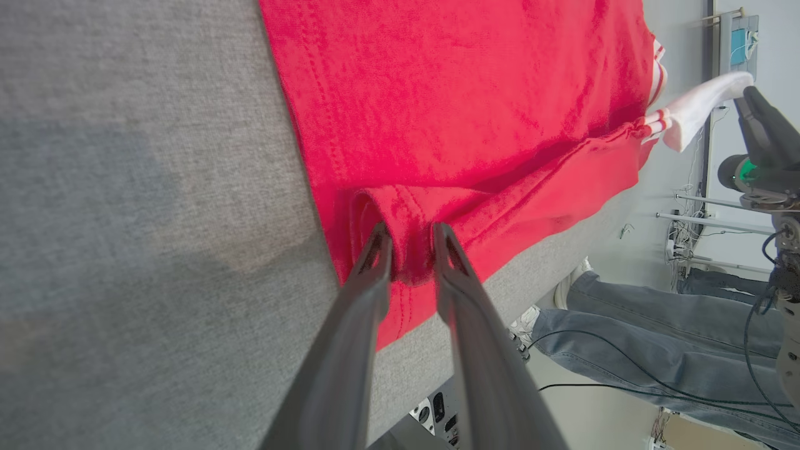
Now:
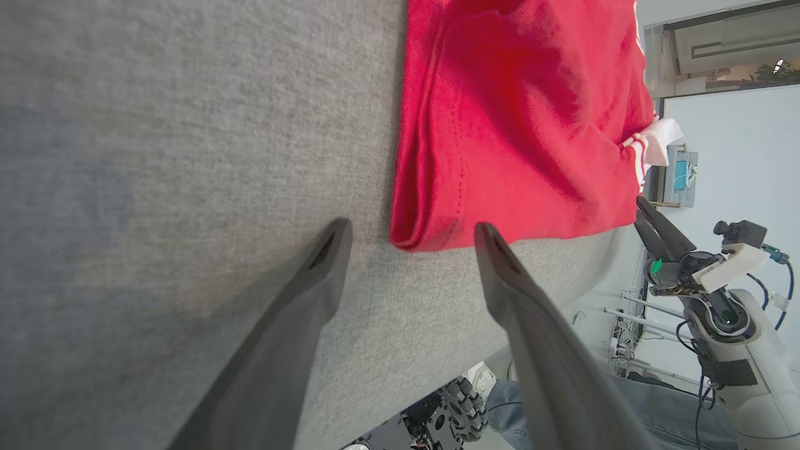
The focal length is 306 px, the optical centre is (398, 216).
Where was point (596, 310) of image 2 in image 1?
[648, 217]
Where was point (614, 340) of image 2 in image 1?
[670, 242]
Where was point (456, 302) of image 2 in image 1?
[437, 338]
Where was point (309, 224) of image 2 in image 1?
[287, 364]
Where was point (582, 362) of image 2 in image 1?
on the gripper
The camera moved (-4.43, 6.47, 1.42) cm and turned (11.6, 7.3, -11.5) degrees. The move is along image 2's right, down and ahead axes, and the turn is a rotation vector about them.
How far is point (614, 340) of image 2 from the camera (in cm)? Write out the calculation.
Same point in image 1: (670, 242)
Lens distortion: too large to triangulate
Depth ~ 221.3 cm
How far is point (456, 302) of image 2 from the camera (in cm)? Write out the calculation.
Same point in image 1: (437, 338)
Lens distortion: small
With the camera's turn undone = (437, 338) rotated by (-11.6, -7.3, 11.5) degrees = (366, 418)
Disparity in y = 418 - 302 = 116 px
Pixels from centre = 418 - 216 = 202 px
Depth = (focal length * move down - pixels from centre * move ahead) / disparity = (306 * 6.47 - 202 * 1.42) / 116 = (1979.82 - 286.84) / 116 = 1692.98 / 116 = 14.6 cm
